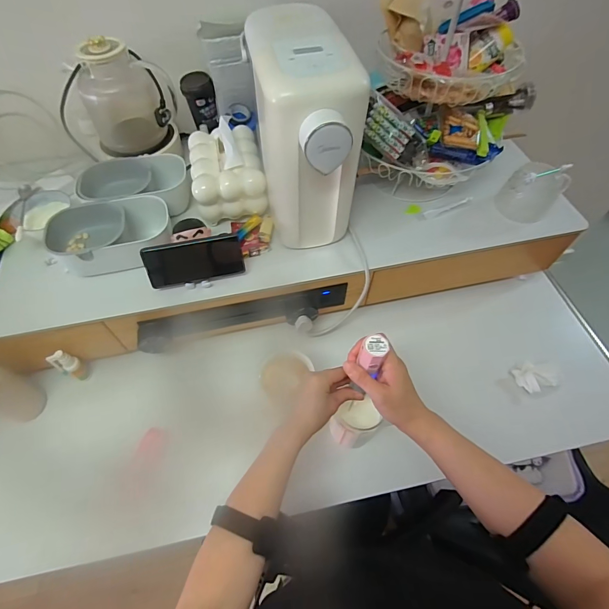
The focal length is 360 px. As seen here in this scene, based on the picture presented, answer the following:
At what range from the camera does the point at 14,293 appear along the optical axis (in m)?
0.629

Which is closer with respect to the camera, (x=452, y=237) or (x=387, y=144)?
(x=387, y=144)

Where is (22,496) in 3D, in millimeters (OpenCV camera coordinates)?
(-567, 385, 688)

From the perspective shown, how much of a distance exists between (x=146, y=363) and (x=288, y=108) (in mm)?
569

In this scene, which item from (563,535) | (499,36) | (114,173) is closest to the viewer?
(563,535)

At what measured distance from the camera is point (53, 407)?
714 mm

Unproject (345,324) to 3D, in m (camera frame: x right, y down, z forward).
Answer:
(0.091, 0.047, 0.814)

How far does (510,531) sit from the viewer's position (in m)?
0.367

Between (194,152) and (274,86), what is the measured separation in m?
0.302

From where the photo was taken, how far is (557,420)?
67.7cm

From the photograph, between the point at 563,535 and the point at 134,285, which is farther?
the point at 134,285

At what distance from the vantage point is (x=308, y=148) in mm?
475

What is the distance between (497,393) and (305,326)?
0.391 metres

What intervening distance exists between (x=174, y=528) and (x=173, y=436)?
0.689 feet

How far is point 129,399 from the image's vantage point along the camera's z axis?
0.777 meters

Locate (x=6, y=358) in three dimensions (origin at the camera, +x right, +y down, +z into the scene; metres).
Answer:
(-0.536, 0.097, 0.621)

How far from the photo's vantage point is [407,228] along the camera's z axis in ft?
2.467

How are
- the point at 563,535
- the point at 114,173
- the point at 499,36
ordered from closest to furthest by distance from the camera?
the point at 563,535 → the point at 499,36 → the point at 114,173

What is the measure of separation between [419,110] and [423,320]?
1.397 ft

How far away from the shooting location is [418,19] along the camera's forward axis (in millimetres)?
641

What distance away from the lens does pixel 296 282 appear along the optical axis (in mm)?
684

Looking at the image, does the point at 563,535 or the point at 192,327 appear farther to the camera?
the point at 192,327

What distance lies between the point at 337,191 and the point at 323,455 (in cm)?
46.0
